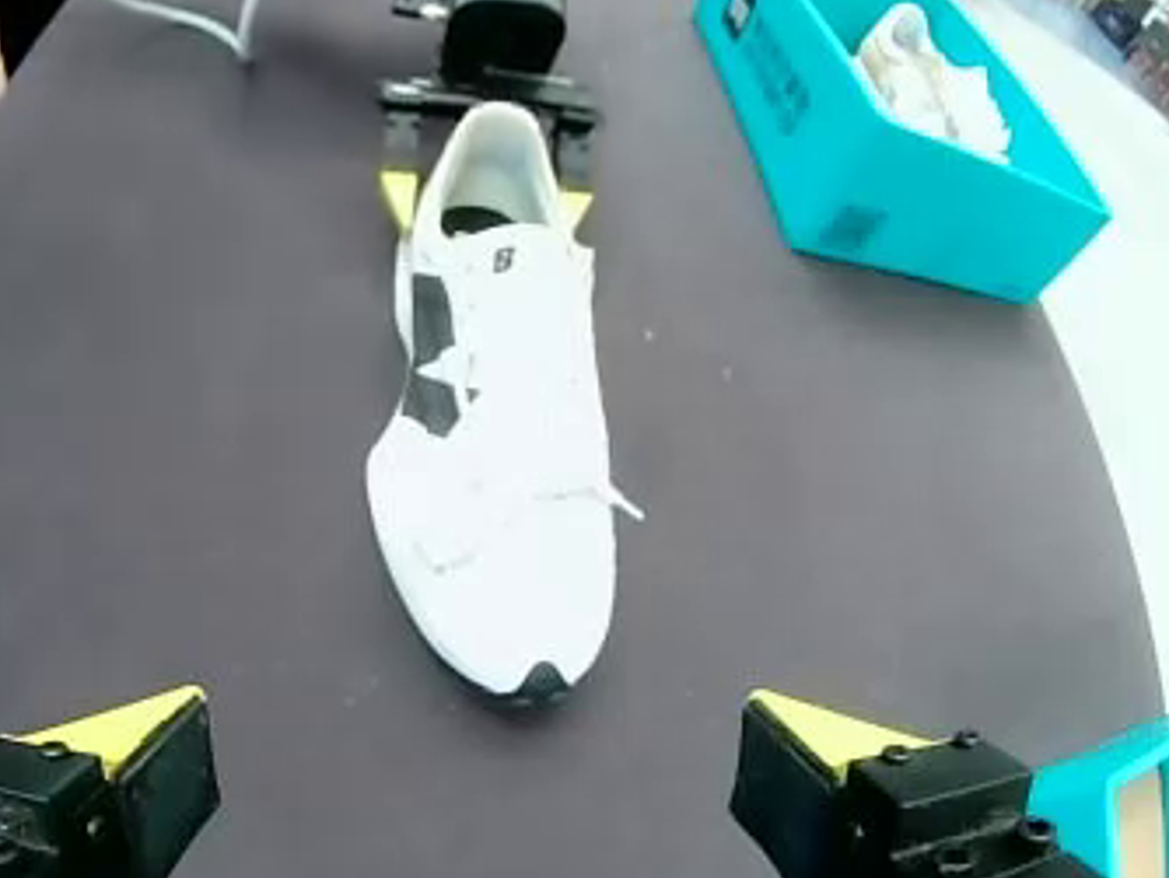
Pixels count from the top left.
In this image, the depth of the sneaker seen at x=491, y=494 is roughly 12.0 inches.
Width-wise, the sneaker seen at x=491, y=494 comes in at 3.9 inches.
A string stretched from the sneaker seen at x=491, y=494 to the shoebox seen at x=866, y=190 would measure 14.7 inches.
The distance between the lens and the shoebox seen at x=866, y=190 is 18.1 inches.
